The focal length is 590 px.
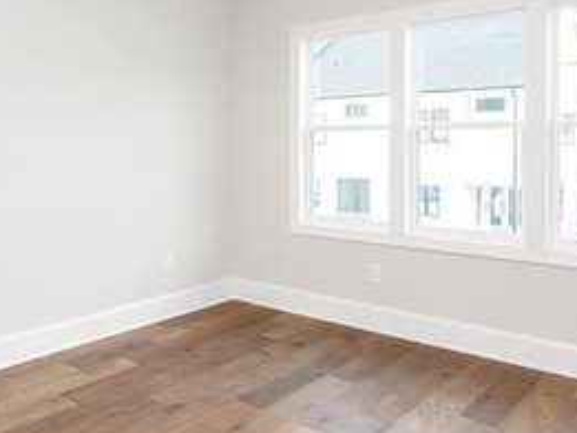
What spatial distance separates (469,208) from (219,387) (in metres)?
2.04

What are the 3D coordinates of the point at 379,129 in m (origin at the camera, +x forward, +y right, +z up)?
(4.43, 0.66, 0.67)

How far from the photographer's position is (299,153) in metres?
4.80

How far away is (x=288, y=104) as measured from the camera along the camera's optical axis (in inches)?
189

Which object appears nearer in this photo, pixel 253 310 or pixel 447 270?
pixel 447 270

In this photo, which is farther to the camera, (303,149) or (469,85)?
(303,149)

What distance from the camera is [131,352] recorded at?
3.90 meters

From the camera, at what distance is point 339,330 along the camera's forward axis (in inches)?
176

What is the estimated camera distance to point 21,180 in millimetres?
3582

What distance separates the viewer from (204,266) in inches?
197

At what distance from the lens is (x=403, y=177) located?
4.28 m

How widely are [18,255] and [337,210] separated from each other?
2.41 metres

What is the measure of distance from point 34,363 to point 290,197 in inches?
88.7

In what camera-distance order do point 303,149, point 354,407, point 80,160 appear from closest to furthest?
1. point 354,407
2. point 80,160
3. point 303,149

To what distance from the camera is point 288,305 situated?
492 centimetres

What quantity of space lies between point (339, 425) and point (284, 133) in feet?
8.23

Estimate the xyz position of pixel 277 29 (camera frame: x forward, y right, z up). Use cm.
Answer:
(478, -11, 157)

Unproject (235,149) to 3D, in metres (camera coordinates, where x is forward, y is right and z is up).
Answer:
(5.17, -0.49, 0.62)

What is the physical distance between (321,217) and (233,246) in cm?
90

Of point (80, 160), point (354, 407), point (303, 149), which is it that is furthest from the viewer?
point (303, 149)

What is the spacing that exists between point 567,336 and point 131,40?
11.3 feet

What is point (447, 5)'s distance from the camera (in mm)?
3920

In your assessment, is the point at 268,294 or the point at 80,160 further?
the point at 268,294
